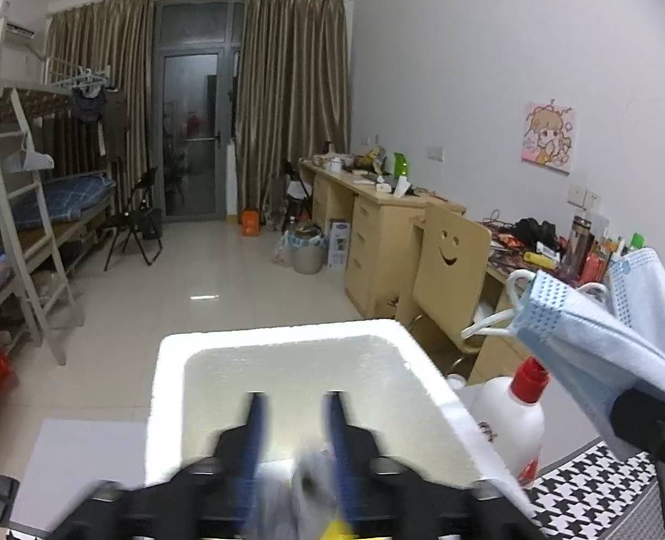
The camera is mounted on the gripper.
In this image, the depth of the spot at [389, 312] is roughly 190.3 cm.
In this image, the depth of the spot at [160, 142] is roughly 303.2 cm.
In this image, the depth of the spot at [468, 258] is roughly 100.6 cm.
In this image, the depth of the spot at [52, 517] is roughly 15.7 cm.
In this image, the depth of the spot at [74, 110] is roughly 172.9 cm.
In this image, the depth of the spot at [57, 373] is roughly 116.5 cm.
